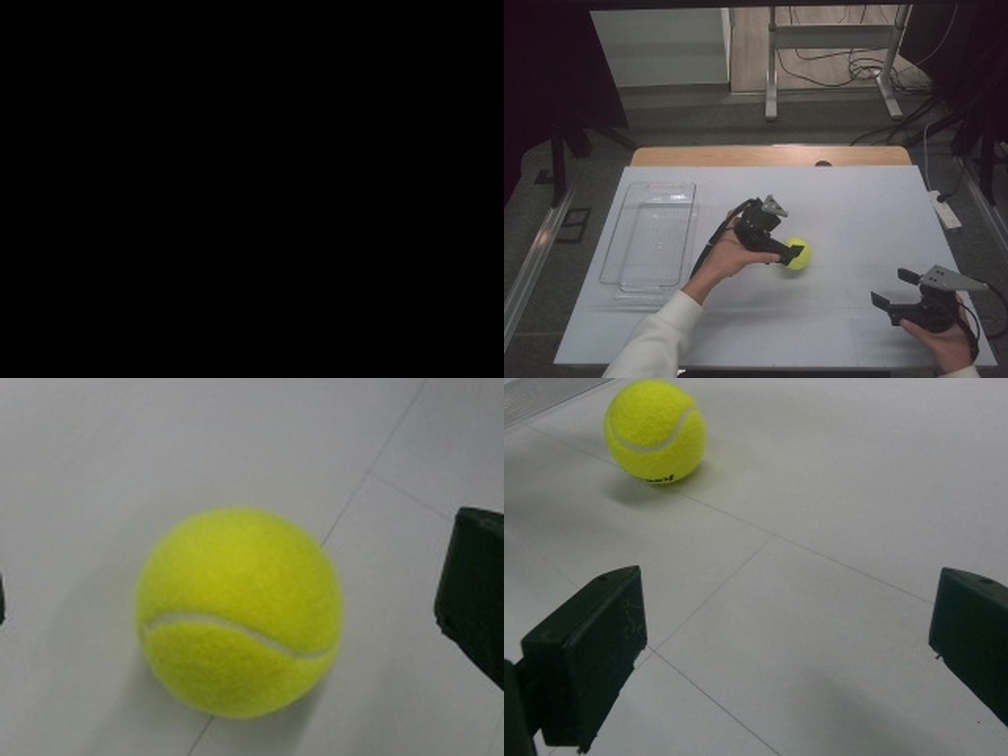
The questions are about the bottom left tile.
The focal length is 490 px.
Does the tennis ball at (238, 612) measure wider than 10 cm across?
No.
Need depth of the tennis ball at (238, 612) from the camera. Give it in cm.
12.8 cm.
